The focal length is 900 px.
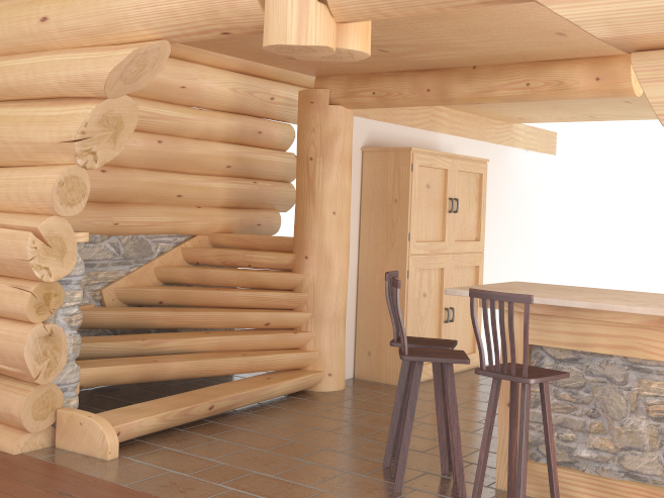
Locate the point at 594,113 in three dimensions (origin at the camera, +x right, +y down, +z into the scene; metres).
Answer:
(3.18, -1.65, 11.07)

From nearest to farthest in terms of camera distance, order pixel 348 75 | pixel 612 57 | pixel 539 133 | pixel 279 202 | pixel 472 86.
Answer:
pixel 612 57, pixel 472 86, pixel 348 75, pixel 279 202, pixel 539 133

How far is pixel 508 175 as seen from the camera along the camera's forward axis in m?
12.6

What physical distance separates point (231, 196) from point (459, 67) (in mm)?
2889

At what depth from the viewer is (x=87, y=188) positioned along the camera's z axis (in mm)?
6133

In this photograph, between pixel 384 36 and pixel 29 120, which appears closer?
pixel 29 120

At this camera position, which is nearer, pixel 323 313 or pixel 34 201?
pixel 34 201

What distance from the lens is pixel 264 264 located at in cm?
890

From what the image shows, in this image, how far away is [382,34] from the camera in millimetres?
6538

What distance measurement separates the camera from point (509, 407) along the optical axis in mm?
5478

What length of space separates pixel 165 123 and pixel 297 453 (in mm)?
3703

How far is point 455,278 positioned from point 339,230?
1917mm

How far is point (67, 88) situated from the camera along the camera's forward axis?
229 inches

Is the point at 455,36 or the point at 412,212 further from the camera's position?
the point at 412,212

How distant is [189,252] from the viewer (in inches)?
355

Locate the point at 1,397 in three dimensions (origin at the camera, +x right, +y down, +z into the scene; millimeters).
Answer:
(-2297, 1035, 6140)

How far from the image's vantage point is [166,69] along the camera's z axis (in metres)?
8.54

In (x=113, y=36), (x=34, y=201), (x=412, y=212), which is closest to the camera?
(x=113, y=36)

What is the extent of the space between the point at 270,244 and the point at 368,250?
1036 millimetres

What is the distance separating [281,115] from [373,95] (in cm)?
207

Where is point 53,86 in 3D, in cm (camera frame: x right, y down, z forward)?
(-187, -109, 586)

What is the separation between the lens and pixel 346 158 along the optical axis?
28.7ft

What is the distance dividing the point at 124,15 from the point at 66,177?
1.22m
